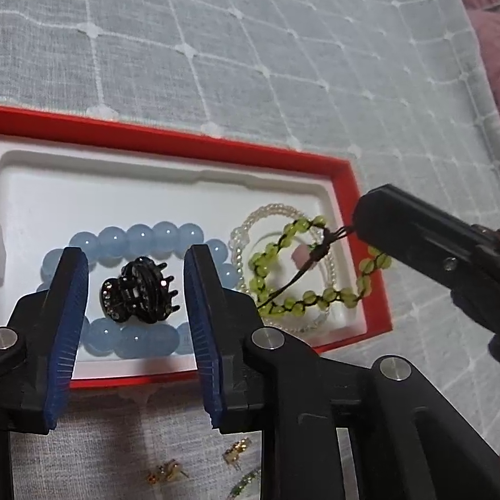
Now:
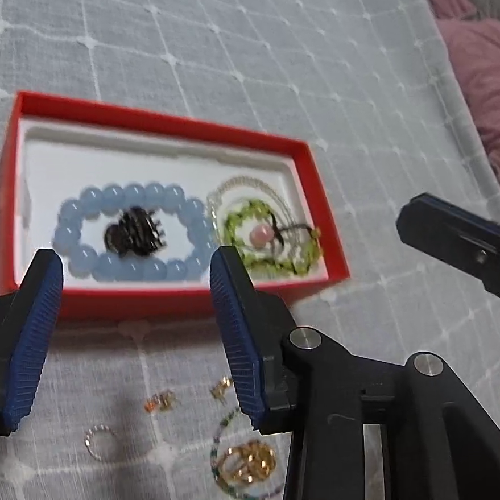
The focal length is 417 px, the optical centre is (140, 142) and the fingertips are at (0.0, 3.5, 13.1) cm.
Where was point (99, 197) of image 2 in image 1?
[94, 244]
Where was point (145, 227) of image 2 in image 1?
[151, 289]
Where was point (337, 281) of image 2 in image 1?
[377, 334]
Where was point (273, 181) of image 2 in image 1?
[309, 209]
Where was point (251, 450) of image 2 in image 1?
out of view
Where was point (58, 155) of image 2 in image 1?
[43, 186]
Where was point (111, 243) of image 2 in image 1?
[108, 305]
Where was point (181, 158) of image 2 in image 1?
[200, 185]
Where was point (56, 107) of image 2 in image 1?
[39, 126]
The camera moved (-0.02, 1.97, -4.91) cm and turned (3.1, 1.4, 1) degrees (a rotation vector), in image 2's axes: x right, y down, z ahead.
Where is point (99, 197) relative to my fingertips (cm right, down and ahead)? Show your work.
In image 1: (94, 244)
Lens distortion: small
Corrected for the turn = (94, 244) rotated by (-3.1, -1.4, -1) degrees = (85, 269)
Shift in y = 269 - 197 = 72 px
Pixels from centre = 269 - 142 = 127 px
Depth = (focal length * move down - pixels from centre * move ahead) / shift = (417 * 1.97 - 127 * (-4.91)) / 72 = (821.49 - (-623.57)) / 72 = 1445.06 / 72 = 20.1 cm
Right of the camera = (x - centre x) * depth / focal length = (99 - 140) * 20.1 / 417 = -2.0 cm
Down from the camera = (y - centre y) * depth / focal length = (197 - 142) * 20.1 / 417 = 2.7 cm
From the fingertips = (right, down, depth) - fingertips = (-2.0, 2.7, 20.1) - (0.0, 3.5, 13.1) = (-2.0, -0.8, 7.0) cm
If I closed now, would that point be between the fingertips? no
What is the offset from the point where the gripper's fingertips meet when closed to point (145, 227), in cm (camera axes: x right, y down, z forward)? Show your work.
In image 1: (151, 289)
Lens distortion: small
Corrected for the turn = (151, 289) rotated by (-3.1, -1.4, -1) degrees = (144, 315)
Shift in y = 315 - 227 = 88 px
Pixels from centre = 315 - 142 = 173 px
Depth = (focal length * move down - pixels from centre * move ahead) / shift = (417 * 1.97 - 173 * (-4.91)) / 88 = (821.49 - (-849.43)) / 88 = 1670.92 / 88 = 19.0 cm
Right of the camera = (x - centre x) * depth / focal length = (145 - 140) * 19.0 / 417 = 0.2 cm
Down from the camera = (y - centre y) * depth / focal length = (227 - 142) * 19.0 / 417 = 3.9 cm
From the fingertips = (right, down, depth) - fingertips = (0.2, 3.9, 19.0) - (0.0, 3.5, 13.1) = (0.2, 0.4, 5.9) cm
If I closed now, would that point be between the fingertips? no
